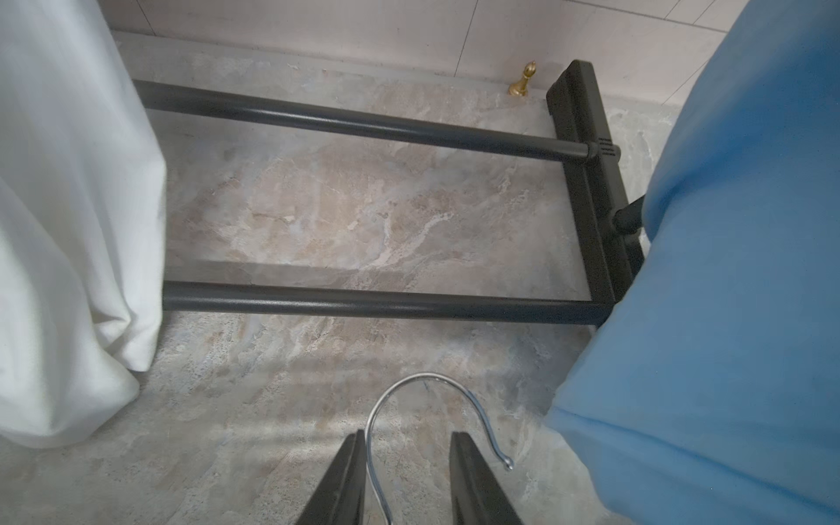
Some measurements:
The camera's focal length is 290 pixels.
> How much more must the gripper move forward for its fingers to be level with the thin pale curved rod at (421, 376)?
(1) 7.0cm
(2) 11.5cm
(2) 11.5cm
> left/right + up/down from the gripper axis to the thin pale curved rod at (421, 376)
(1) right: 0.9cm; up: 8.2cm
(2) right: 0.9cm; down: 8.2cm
(2) right: 0.9cm; down: 8.2cm
